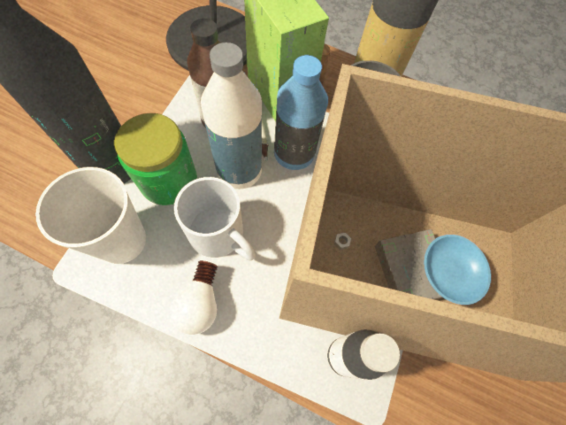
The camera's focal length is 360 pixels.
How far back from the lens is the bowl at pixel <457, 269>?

around 446 millimetres

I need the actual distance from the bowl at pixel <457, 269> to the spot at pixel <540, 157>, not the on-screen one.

around 160 millimetres

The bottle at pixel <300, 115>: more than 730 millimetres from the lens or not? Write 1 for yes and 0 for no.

0

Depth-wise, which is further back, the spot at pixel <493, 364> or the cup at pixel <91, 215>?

the cup at pixel <91, 215>

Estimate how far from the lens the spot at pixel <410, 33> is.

around 450 millimetres

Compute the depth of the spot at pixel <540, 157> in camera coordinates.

around 354 millimetres

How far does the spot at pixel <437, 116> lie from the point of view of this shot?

around 338 millimetres

